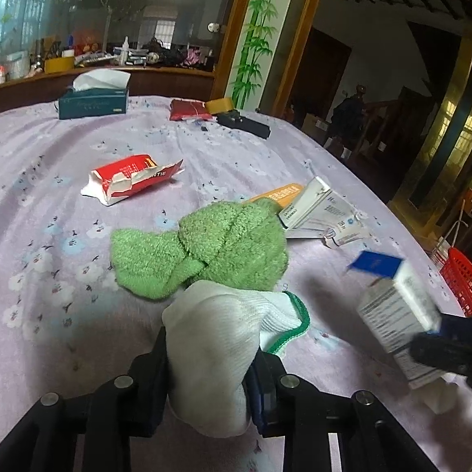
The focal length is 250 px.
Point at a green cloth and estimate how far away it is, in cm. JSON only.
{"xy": [232, 245], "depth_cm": 13.3}
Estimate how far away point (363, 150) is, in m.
2.52
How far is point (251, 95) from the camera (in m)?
0.88
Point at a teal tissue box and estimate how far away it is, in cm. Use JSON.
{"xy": [96, 101], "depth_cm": 38.0}
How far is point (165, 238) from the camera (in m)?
0.15
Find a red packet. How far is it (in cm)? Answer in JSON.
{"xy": [112, 182], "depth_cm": 20.1}
